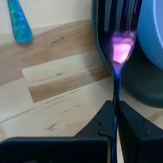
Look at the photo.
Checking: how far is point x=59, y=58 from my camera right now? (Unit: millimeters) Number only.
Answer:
198
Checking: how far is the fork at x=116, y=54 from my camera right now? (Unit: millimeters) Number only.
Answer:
100
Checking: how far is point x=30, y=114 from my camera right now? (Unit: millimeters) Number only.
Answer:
192
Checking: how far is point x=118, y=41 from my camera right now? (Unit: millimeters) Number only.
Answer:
98
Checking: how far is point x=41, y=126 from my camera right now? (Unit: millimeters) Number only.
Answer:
195
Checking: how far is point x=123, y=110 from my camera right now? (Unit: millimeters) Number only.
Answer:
83
